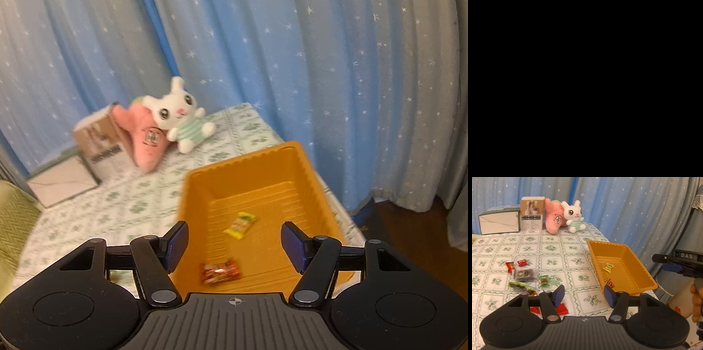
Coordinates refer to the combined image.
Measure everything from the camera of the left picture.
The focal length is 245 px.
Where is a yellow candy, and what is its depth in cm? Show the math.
Pixel: (241, 224)
Opposite edges: (231, 237), (249, 213)
Size in the image = sqrt((249 - 231)**2 + (237 - 213)**2) = 30 px
True size ~ 4.7 cm
Depth = focal length * true size / size in the image = 245 * 4.7 / 30 = 38.4 cm
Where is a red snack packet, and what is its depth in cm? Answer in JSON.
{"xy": [220, 270], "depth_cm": 31.4}
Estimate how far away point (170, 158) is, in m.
0.635
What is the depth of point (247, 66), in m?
0.769
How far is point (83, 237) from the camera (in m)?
0.479
